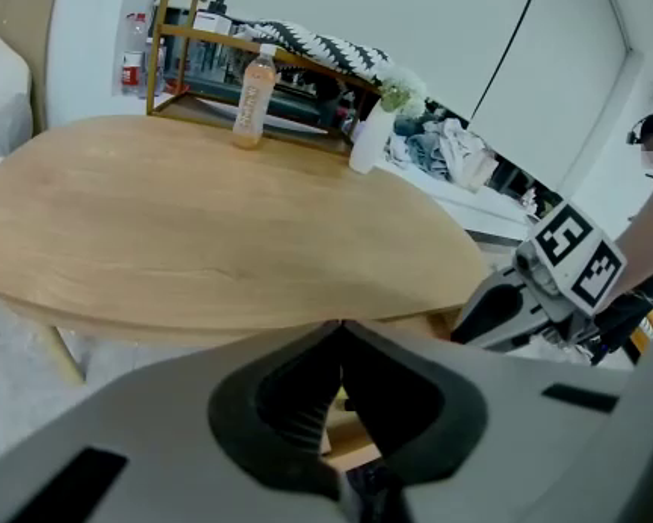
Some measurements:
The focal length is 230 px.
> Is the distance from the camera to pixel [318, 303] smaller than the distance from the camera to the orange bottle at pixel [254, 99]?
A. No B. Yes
B
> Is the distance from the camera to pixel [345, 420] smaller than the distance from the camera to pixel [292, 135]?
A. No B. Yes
B
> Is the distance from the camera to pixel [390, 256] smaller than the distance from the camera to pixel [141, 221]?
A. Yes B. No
B
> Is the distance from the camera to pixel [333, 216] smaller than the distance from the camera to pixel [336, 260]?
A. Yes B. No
B
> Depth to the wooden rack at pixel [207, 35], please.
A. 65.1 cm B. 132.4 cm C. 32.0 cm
C
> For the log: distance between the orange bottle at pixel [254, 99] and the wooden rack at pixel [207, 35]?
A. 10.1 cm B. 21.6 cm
B
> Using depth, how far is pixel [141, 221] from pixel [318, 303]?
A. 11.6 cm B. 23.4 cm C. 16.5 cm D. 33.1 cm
B
